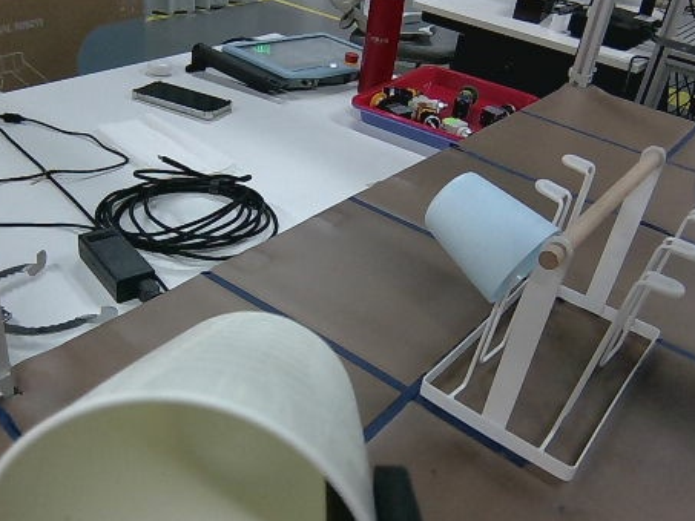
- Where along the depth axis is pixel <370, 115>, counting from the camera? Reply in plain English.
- The camera is separated from pixel <370, 115> by 123.8 cm.
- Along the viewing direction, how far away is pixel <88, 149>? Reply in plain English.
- Looking through the camera, pixel <88, 149> is about 104.2 cm away.
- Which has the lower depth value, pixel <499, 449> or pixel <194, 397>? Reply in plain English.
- Of pixel <499, 449> and pixel <194, 397>, the lower depth value goes to pixel <194, 397>.
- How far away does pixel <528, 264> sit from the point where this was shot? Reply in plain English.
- The camera's distance to pixel <528, 264> comes out to 51.9 cm.
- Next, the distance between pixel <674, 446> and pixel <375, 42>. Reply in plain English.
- A straight line from pixel <674, 446> to pixel <375, 42> would be 94.5 cm long.
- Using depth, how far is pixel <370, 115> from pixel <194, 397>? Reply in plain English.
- A straight line from pixel <370, 115> to pixel <194, 397> would be 114.6 cm long.
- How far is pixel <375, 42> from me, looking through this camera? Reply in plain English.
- From where the picture was taken, pixel <375, 42> is about 131.5 cm away.
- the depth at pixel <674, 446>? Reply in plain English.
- The distance from the camera to pixel <674, 446> is 57.8 cm.
